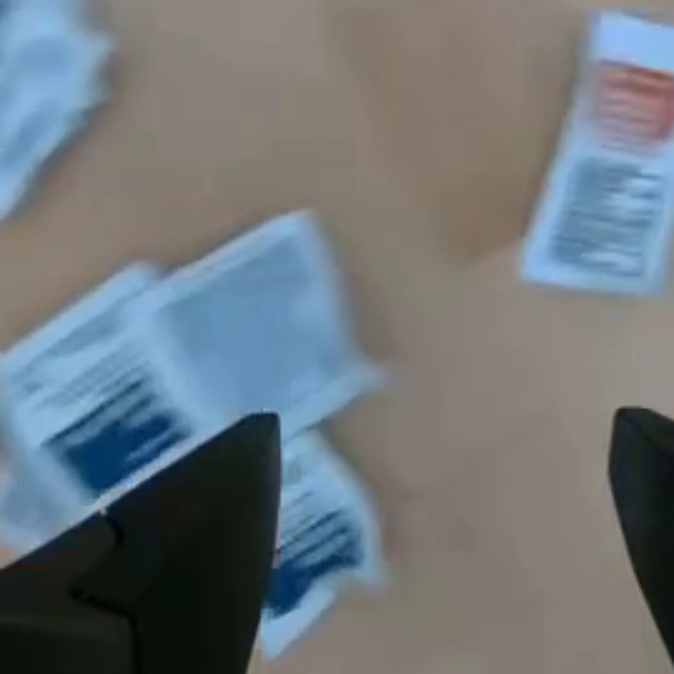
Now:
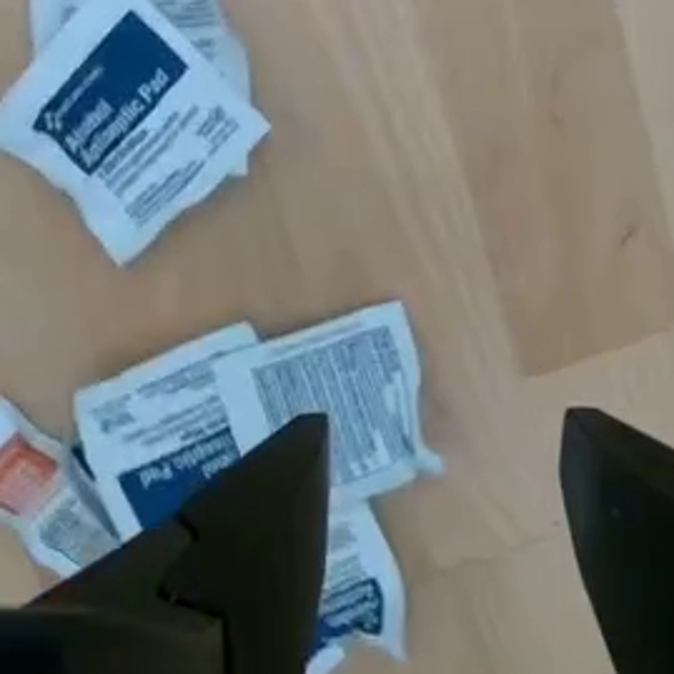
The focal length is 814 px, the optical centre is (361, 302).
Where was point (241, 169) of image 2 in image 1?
[97, 96]
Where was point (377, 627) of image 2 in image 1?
[355, 559]
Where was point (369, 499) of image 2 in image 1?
[316, 426]
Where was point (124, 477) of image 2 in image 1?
[50, 443]
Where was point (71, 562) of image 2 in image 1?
[34, 536]
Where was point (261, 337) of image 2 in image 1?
[164, 272]
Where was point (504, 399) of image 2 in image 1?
[442, 292]
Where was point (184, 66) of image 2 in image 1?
[9, 1]
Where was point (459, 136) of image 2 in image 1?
[322, 10]
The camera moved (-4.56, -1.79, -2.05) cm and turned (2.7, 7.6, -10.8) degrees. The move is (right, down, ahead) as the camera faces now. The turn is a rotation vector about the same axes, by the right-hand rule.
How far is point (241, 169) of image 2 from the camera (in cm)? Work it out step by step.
In image 1: (97, 96)
Lens distortion: small
Corrected for the turn = (97, 96) rotated by (-2.7, -7.6, 10.8) degrees = (19, 69)
Parallax in x = 19 - 241 = -222 px
Pixels from centre = 19 - 361 = -342 px
Depth = (focal length · move right - pixels from centre · move ahead) / parallax = (814 · (-4.56) - (-342) · (-2.05)) / (-222) = (-3711.84 - 701.1) / (-222) = -4412.94 / (-222) = 19.9 cm
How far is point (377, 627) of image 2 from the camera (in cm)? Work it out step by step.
In image 1: (355, 559)
Lens distortion: small
Corrected for the turn = (355, 559) rotated by (-2.7, -7.6, 10.8) degrees = (192, 589)
Parallax in x = 192 - 377 = -185 px
Pixels from centre = 192 - 361 = -169 px
Depth = (focal length · move right - pixels from centre · move ahead) / parallax = (814 · (-4.56) - (-169) · (-2.05)) / (-185) = (-3711.84 - 346.45) / (-185) = -4058.29 / (-185) = 21.9 cm
